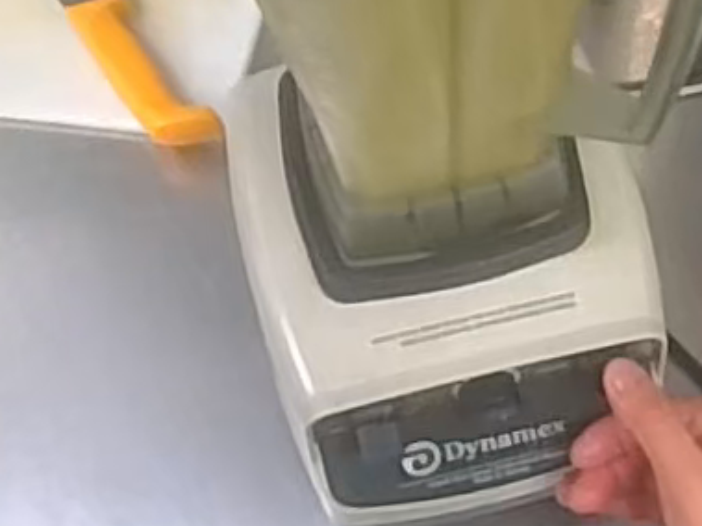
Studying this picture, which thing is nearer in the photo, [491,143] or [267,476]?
[491,143]

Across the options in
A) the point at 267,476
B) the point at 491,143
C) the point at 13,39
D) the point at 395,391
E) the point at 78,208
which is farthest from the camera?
the point at 13,39

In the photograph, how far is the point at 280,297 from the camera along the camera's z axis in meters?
0.530

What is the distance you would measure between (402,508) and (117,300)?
0.822 ft

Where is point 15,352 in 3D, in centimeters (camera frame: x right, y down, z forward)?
(-19.6, 5.3, 71.1)

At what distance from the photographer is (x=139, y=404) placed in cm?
69.7

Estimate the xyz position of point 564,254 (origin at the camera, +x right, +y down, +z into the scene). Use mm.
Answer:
(97, -4, 519)

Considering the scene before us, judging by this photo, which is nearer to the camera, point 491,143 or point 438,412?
point 491,143

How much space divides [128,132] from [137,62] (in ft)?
0.153

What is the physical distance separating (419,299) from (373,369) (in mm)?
38

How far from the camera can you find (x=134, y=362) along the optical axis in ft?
2.330

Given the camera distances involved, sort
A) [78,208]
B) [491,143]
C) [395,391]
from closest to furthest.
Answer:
1. [491,143]
2. [395,391]
3. [78,208]

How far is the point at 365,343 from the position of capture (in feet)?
1.688

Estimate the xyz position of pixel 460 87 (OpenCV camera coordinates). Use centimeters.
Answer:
(4.0, -6.3, 41.0)

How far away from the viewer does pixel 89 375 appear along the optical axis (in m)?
0.706

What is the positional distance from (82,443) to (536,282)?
12.00 inches

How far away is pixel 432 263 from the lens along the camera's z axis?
1.695ft

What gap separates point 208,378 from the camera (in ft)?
2.299

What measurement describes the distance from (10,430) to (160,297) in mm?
115

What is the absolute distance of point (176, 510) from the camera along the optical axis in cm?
67.0

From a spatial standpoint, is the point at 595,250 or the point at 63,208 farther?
the point at 63,208

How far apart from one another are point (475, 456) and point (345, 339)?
0.317 ft

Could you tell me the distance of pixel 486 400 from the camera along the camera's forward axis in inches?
20.86
